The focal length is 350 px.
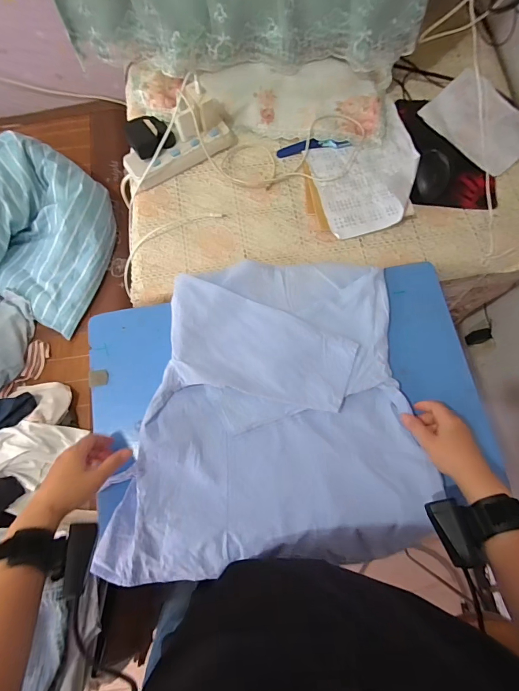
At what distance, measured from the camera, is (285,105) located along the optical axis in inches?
27.86

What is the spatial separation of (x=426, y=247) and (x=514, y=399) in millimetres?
508

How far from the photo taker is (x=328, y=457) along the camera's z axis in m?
0.525

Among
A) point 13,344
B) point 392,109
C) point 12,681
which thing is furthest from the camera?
point 13,344

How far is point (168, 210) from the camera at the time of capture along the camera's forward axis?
2.192 feet

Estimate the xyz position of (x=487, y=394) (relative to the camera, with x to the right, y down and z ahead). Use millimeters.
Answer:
(626, 135, 969)

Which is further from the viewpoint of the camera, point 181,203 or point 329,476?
point 181,203

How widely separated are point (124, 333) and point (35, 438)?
0.435m

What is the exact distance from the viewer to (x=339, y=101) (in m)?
0.703

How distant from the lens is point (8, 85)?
3.386 ft

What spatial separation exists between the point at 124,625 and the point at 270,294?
85.6 cm

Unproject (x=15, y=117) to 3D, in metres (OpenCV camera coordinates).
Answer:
(-0.784, -0.733, 1.133)

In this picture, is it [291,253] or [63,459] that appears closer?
[63,459]

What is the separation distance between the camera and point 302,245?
65.3 centimetres

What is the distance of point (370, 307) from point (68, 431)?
2.491 feet

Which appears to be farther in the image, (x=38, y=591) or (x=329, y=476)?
(x=329, y=476)

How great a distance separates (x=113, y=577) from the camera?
0.481 m

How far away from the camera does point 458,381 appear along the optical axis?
0.567m

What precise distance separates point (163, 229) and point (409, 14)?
1.840ft

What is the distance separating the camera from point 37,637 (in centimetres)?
55.8

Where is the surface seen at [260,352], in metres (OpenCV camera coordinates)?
(0.002, 0.011, 0.566)

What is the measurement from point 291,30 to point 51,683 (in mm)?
1154

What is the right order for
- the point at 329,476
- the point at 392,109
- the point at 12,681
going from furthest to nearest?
the point at 392,109 > the point at 329,476 > the point at 12,681
